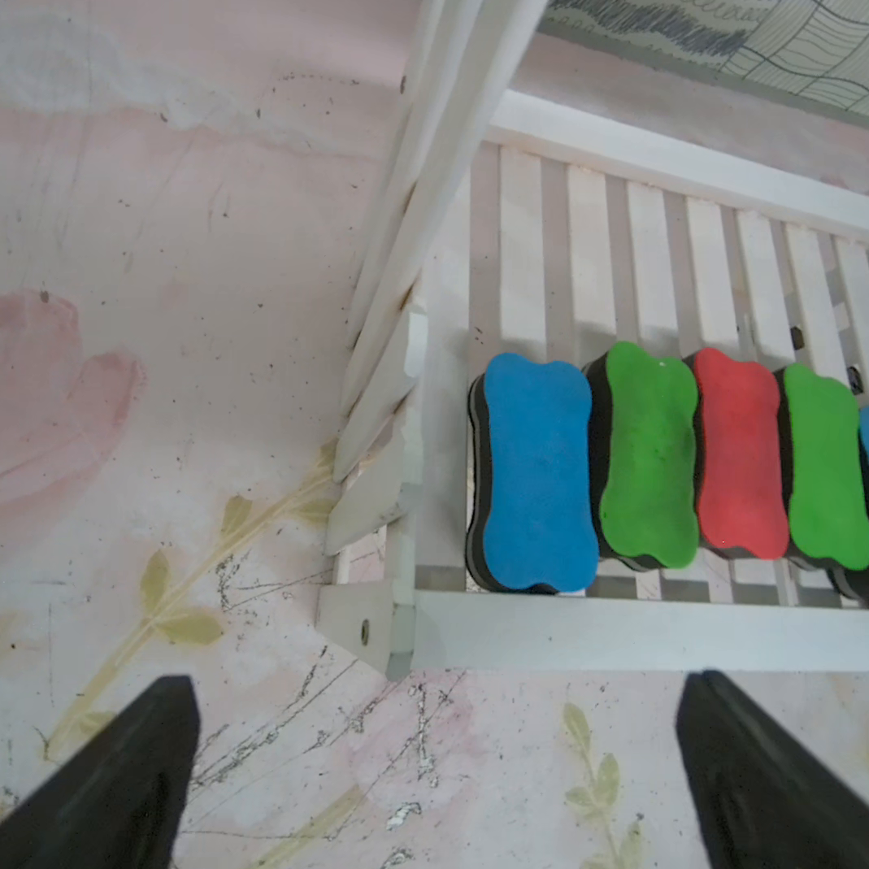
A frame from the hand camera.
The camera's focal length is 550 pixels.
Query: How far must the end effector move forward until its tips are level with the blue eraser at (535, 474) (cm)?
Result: 8.1
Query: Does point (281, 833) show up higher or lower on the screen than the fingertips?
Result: lower
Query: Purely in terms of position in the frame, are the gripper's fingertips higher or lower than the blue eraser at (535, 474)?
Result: lower
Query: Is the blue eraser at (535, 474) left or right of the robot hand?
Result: right
